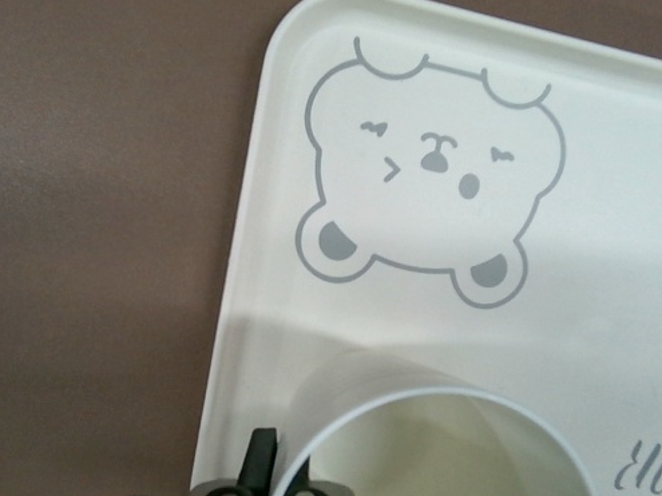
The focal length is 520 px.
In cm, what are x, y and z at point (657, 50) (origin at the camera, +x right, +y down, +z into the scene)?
(13.0, -7.8, 21.6)

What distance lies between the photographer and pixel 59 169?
18.6cm

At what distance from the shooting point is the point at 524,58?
204 mm

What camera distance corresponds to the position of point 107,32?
0.611 feet

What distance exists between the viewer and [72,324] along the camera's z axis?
19.0 centimetres

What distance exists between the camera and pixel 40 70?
7.24 inches

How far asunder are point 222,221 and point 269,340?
0.159ft

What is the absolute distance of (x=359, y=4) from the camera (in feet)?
0.62

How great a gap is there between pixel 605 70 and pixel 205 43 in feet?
0.50

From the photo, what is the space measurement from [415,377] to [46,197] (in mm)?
145

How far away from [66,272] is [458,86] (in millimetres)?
163

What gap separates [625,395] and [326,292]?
137 millimetres

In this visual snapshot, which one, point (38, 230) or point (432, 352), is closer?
point (38, 230)

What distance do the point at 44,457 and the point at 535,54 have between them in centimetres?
24.4

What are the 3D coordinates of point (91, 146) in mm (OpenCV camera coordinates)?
(-87, -37, 188)

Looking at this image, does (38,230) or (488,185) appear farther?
(488,185)

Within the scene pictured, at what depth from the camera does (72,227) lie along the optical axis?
0.19 m

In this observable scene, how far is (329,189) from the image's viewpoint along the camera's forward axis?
0.648ft

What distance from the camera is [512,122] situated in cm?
20.6

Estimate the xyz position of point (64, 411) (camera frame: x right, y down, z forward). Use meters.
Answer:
(-0.102, 0.063, 0.191)
